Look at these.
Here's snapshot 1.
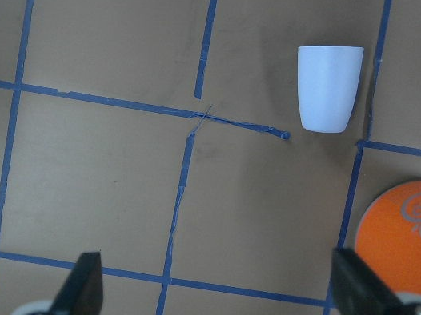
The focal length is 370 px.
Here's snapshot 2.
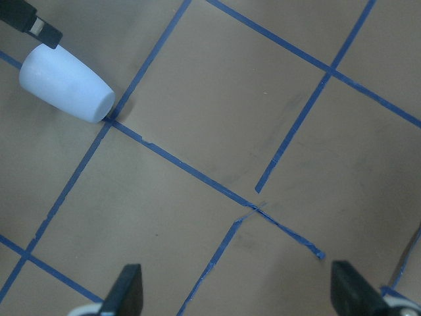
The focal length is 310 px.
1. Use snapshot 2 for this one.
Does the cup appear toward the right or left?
Left.
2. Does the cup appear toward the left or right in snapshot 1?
Right.
